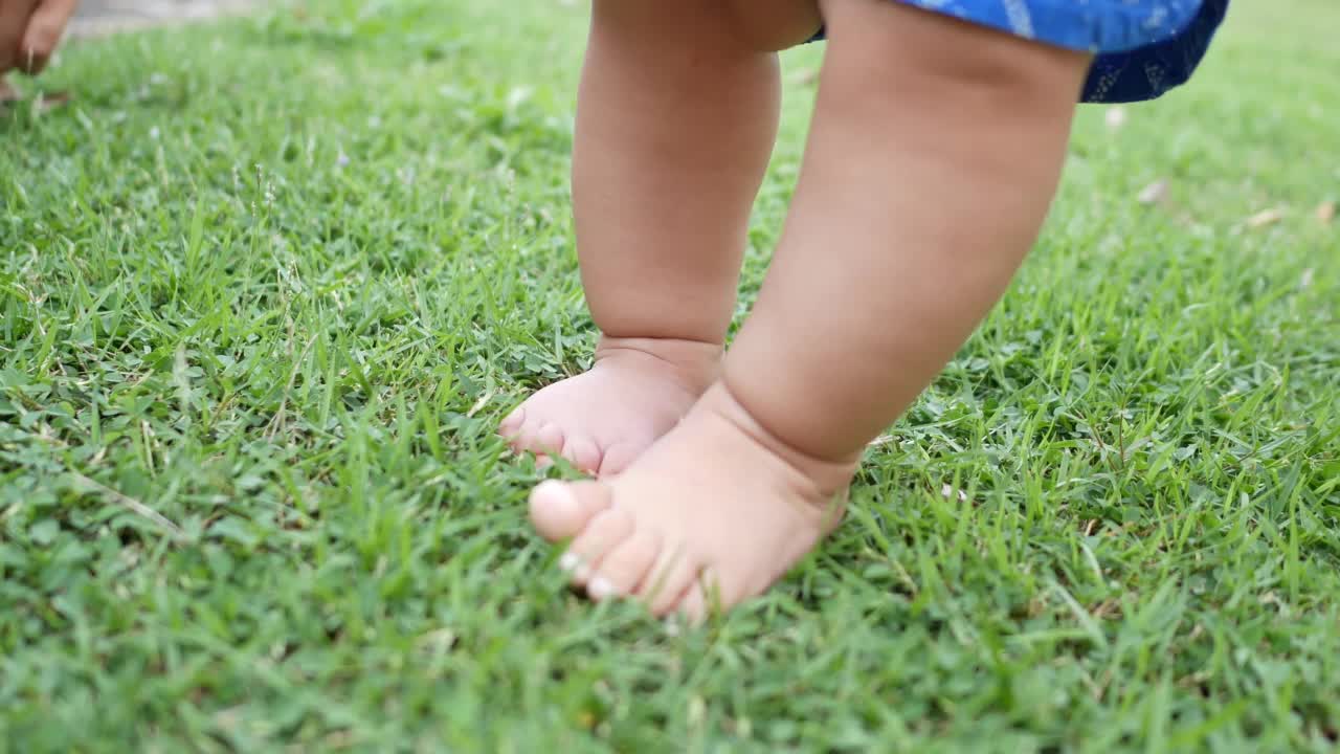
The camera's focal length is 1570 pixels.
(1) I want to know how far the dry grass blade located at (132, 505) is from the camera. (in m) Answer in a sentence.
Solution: The range from the camera to the dry grass blade located at (132, 505) is 0.540m.
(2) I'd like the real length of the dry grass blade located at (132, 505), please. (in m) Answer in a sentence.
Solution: At full length, the dry grass blade located at (132, 505) measures close to 0.045m.
